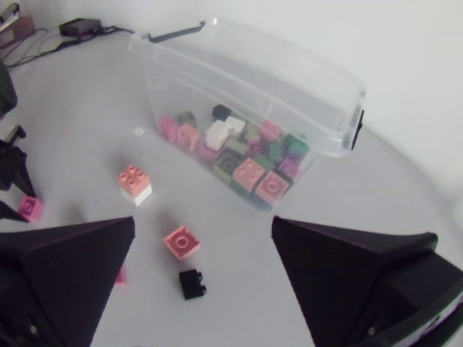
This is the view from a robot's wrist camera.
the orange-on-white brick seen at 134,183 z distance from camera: 0.27m
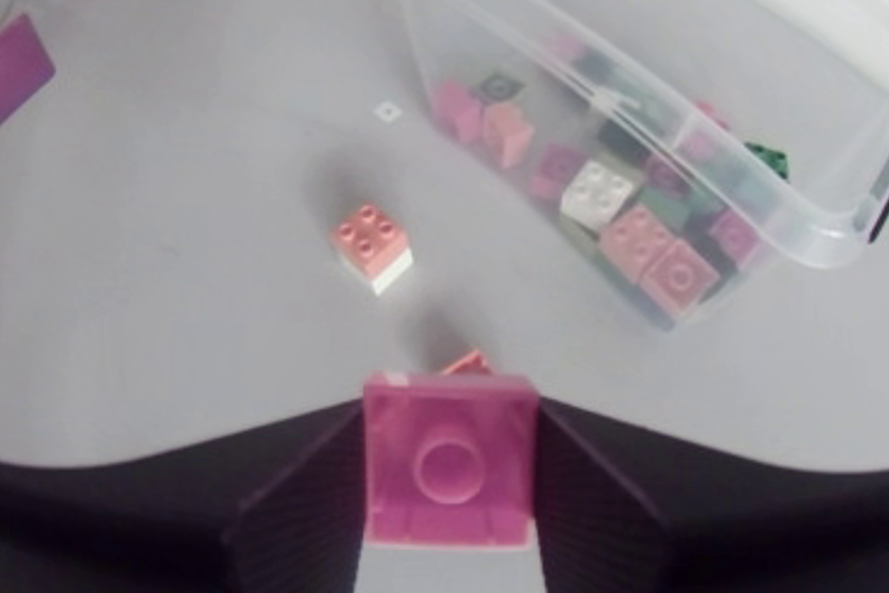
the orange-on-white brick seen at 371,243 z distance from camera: 0.31m
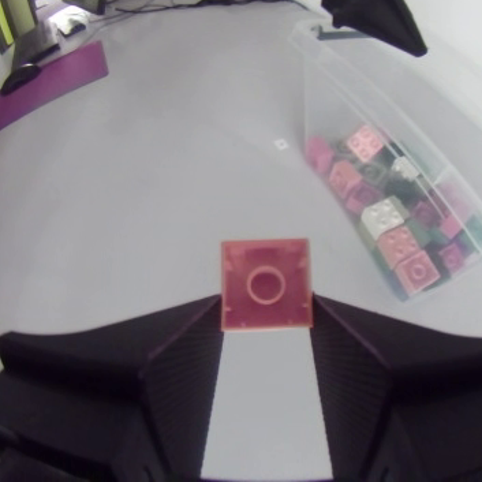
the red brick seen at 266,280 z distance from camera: 0.10m
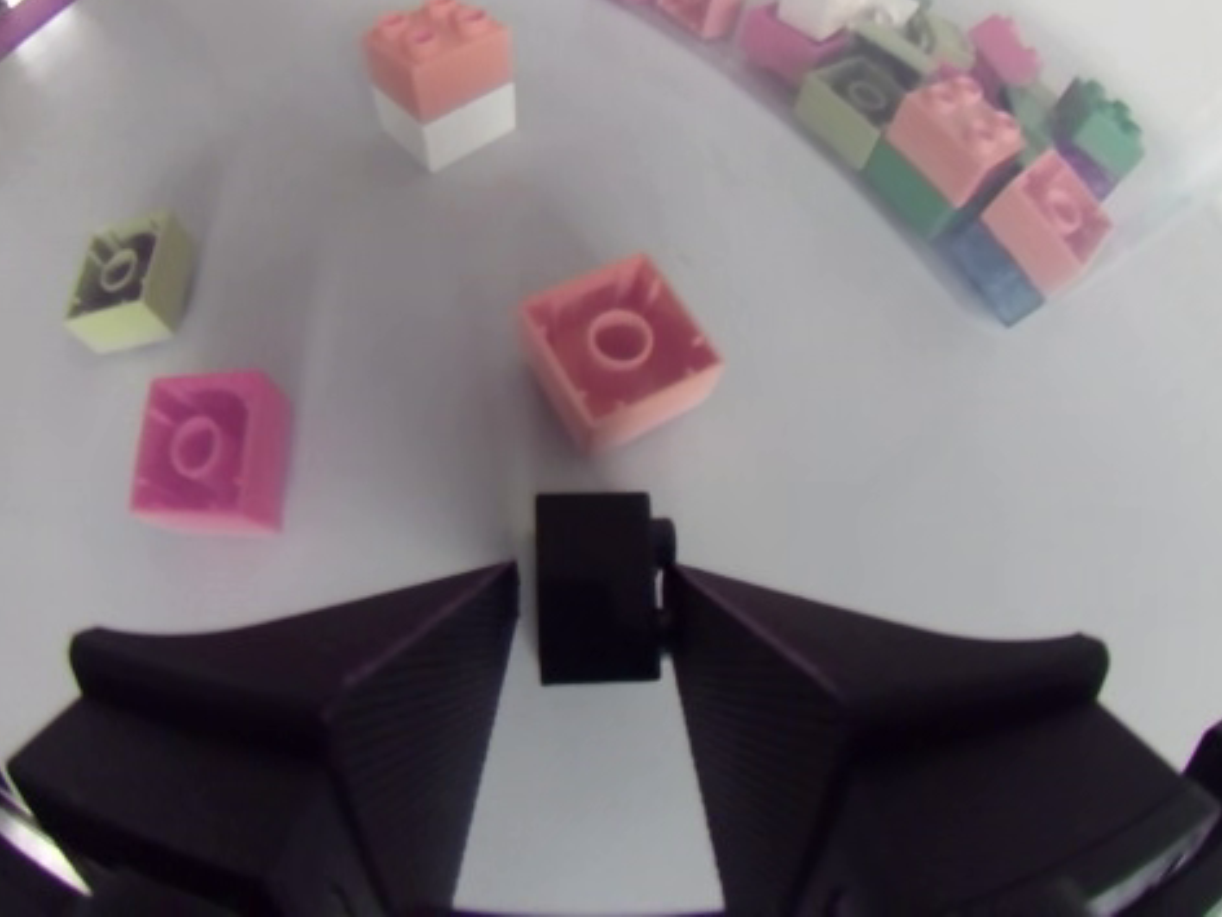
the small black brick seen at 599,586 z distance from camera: 0.10m
